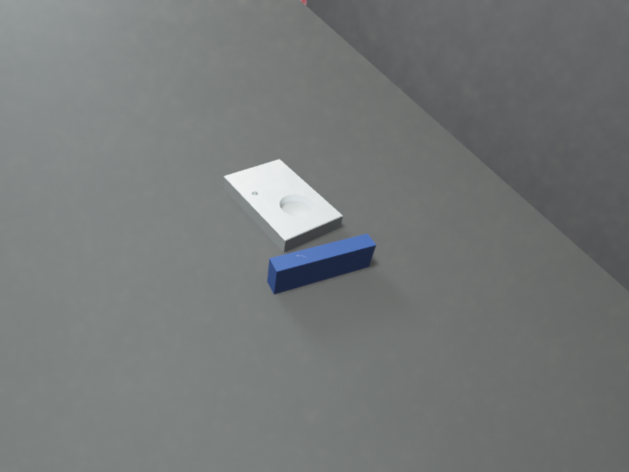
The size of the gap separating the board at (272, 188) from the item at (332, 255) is 17 millimeters.
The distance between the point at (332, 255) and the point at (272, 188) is 75 millimeters.
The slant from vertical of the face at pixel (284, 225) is 90 degrees.
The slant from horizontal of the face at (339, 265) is 90 degrees.
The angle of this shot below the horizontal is 43 degrees.
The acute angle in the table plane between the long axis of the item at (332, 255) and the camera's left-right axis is 26 degrees.
